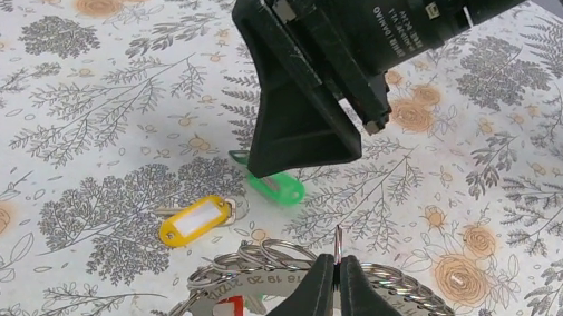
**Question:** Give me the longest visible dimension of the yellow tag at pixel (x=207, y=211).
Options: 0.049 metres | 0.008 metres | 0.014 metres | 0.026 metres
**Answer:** 0.049 metres

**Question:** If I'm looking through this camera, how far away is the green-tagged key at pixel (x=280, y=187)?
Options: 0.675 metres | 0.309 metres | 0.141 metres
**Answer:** 0.309 metres

